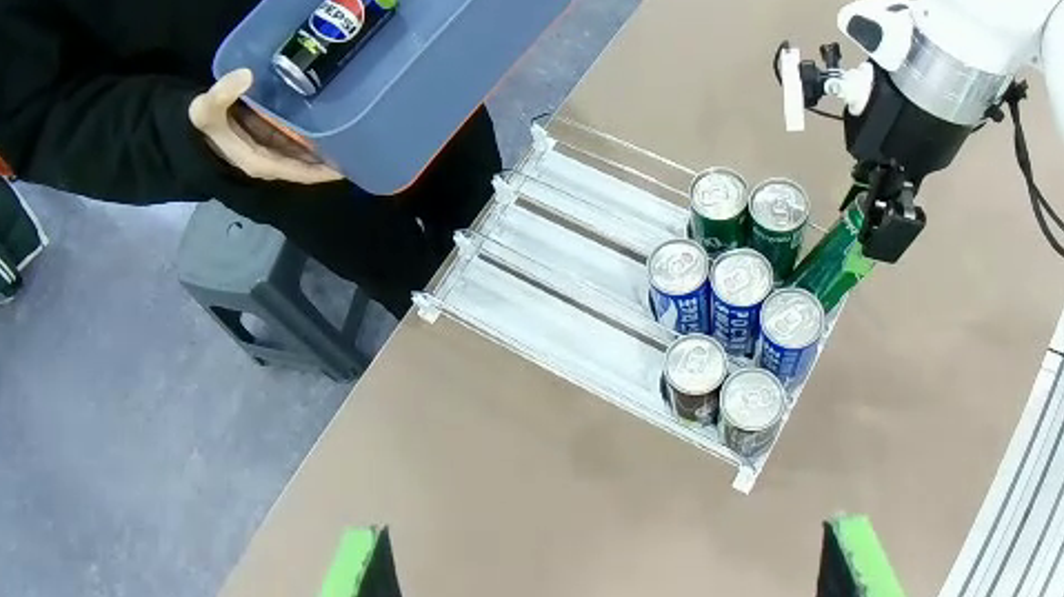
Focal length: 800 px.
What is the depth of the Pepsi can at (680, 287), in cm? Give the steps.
Real span: about 4.7 cm
Endpoints: (650, 289), (708, 286)
Span in pixels = sqrt((708 - 650)^2 + (289 - 286)^2) = 58 px
Distance = focal length * real span / span in pixels = 800 * 4.7 / 58 = 64.8 cm
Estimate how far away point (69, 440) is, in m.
1.771
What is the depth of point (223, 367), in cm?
181.3
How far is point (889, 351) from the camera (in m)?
0.744
